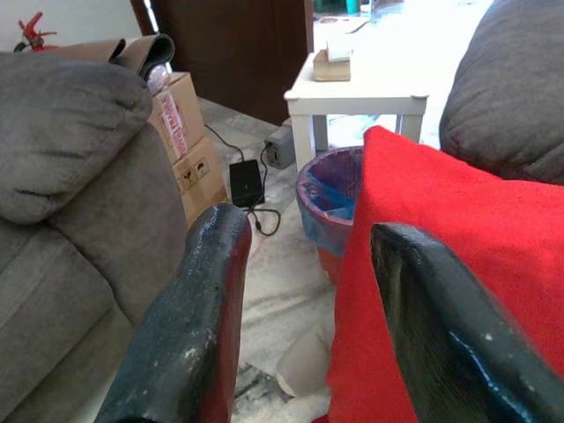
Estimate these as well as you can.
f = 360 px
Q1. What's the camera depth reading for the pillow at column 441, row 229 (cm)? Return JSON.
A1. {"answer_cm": 32.3}

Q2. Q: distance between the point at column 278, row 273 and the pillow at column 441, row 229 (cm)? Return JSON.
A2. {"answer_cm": 65.6}

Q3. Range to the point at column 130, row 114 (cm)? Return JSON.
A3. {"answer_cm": 54.0}

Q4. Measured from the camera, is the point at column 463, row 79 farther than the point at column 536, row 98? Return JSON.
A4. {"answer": true}

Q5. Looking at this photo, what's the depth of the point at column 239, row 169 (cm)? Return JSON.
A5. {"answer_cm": 123.8}

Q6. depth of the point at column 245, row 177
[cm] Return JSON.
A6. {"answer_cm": 120.7}

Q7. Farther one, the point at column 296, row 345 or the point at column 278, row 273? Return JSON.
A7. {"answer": "point at column 278, row 273"}

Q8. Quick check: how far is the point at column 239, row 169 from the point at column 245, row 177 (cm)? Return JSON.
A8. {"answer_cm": 5.0}

